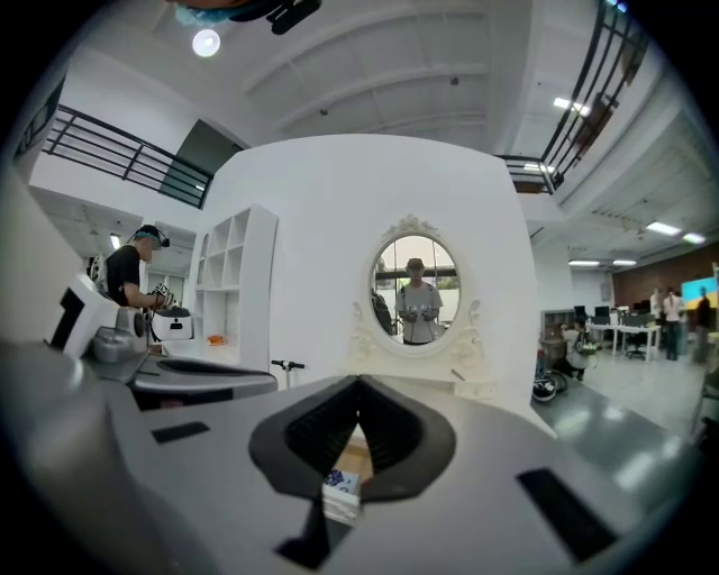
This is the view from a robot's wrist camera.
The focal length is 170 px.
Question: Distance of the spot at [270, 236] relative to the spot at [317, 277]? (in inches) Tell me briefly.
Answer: Somewhere around 23.1 inches.

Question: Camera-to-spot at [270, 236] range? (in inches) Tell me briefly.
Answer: The spot at [270, 236] sits about 47.9 inches away.

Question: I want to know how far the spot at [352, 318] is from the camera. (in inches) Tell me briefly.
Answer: About 36.2 inches from the camera.

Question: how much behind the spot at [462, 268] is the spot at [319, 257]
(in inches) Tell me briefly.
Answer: 13.0 inches more distance.

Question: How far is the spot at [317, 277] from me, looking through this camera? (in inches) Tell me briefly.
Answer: The camera is 41.4 inches from the spot at [317, 277].

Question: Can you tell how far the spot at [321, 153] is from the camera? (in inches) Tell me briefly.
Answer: Close to 46.9 inches.

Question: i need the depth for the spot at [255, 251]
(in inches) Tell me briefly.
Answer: 43.4 inches, roughly.

